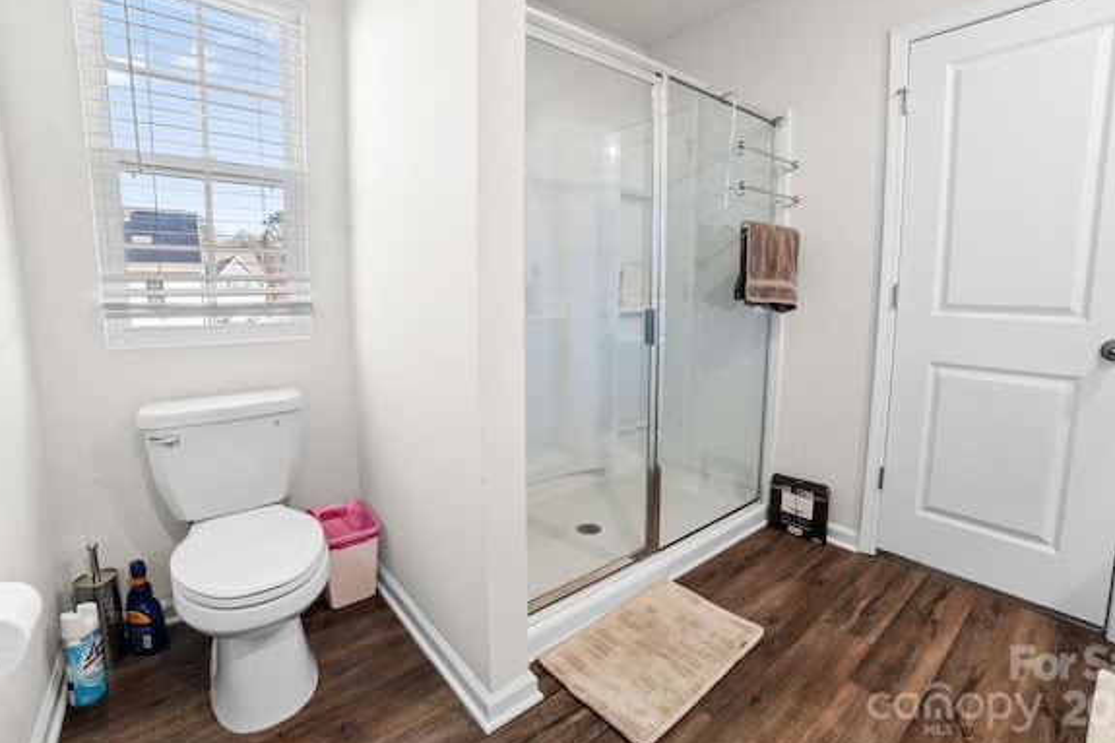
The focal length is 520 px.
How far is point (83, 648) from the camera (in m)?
1.42
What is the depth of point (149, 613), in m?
1.62
